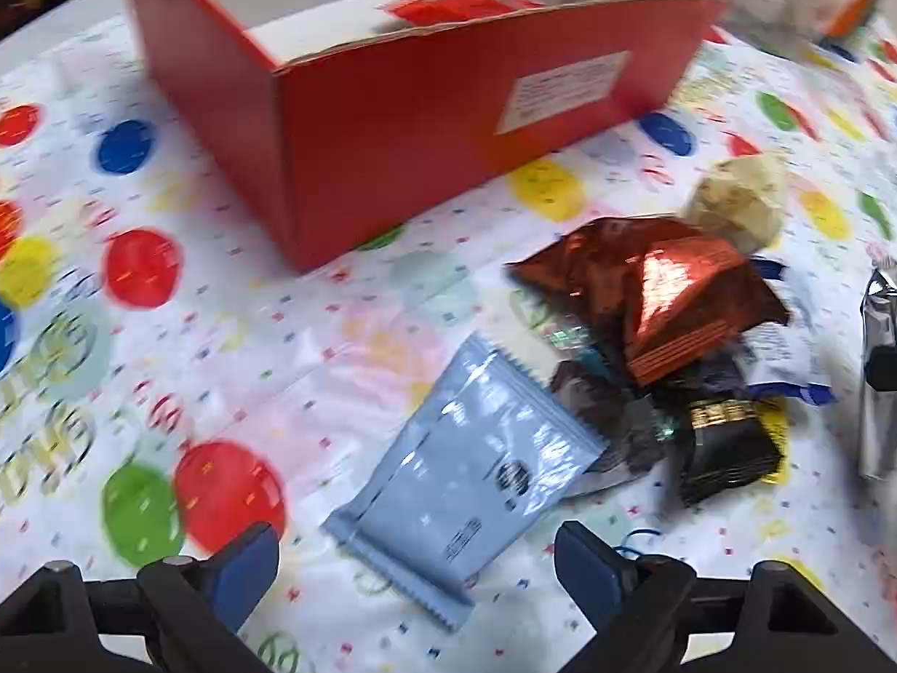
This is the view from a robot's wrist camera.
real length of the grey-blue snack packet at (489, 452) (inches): 3.3
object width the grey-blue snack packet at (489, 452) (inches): 2.1
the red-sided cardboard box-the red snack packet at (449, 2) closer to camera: red-sided cardboard box
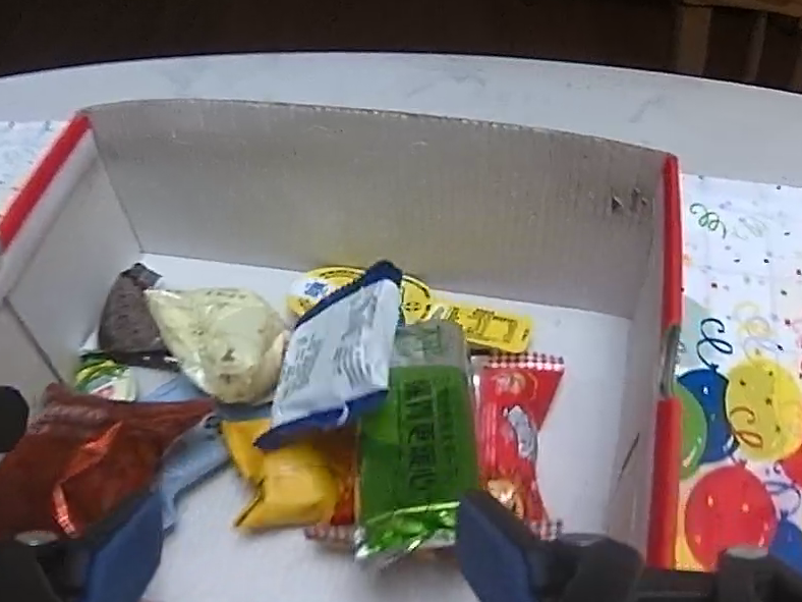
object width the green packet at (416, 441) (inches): 1.7
